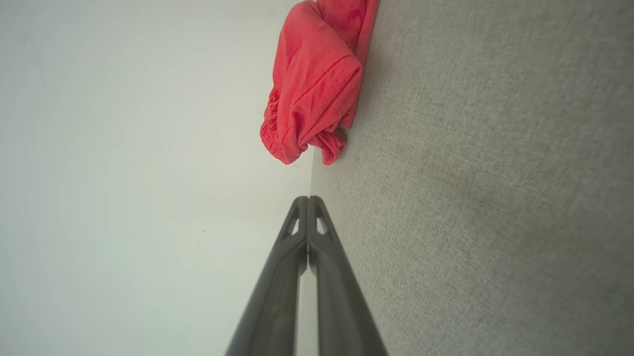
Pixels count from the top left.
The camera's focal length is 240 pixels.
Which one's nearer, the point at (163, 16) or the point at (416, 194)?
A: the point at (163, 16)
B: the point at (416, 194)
B
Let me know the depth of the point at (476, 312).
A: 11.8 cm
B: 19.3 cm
A
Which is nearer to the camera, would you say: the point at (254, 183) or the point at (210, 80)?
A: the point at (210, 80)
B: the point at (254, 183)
A
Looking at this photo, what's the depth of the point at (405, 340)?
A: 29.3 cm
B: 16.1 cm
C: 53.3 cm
B
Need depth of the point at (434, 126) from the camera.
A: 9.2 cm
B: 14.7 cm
B
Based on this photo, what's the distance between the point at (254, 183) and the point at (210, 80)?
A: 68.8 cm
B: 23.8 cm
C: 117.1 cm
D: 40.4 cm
B
